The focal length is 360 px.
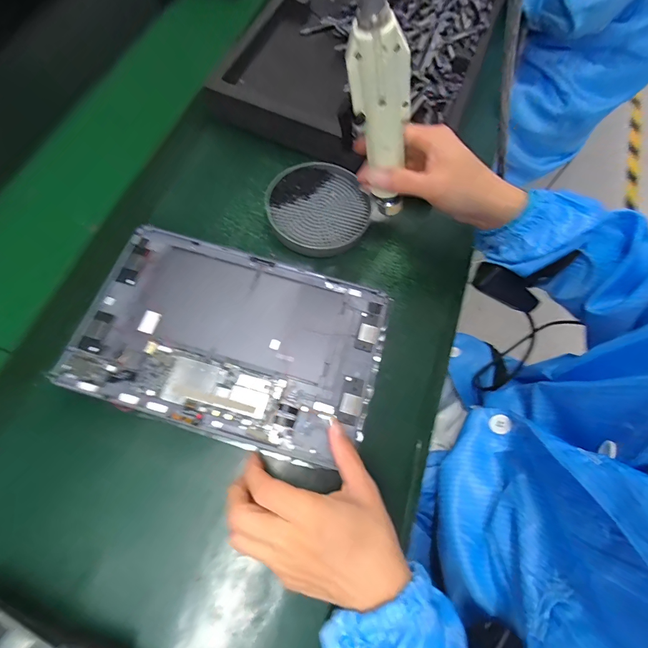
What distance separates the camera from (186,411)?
294mm

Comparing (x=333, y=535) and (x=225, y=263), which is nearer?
(x=333, y=535)

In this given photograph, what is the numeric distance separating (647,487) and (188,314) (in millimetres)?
343

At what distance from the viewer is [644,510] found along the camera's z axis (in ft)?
0.611

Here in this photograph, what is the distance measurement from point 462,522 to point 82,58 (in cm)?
118.2

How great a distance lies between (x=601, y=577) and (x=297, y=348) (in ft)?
0.828

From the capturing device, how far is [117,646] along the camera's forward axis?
0.248 meters

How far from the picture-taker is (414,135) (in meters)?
0.309

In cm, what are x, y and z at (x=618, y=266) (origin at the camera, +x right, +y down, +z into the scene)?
(27.8, -5.4, 33.4)

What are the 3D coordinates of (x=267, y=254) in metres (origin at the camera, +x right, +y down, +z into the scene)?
(-0.061, -0.075, 0.382)

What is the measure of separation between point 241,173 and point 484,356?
0.431 metres

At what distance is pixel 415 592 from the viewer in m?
0.235

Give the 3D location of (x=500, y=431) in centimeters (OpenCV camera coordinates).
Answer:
(17.9, 10.9, 35.9)

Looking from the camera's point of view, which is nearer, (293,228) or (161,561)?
(161,561)

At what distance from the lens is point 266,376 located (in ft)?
1.021

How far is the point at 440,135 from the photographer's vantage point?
306 millimetres

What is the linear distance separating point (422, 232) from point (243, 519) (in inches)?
13.84

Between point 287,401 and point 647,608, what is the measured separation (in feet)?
0.800

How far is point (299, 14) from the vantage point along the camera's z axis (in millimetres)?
490

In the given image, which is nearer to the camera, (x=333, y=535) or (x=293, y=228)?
(x=333, y=535)

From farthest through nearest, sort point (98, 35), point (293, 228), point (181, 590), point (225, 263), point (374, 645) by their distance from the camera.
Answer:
1. point (98, 35)
2. point (293, 228)
3. point (225, 263)
4. point (181, 590)
5. point (374, 645)

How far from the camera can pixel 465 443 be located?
362 millimetres

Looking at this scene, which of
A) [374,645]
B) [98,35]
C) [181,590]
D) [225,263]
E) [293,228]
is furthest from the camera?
[98,35]
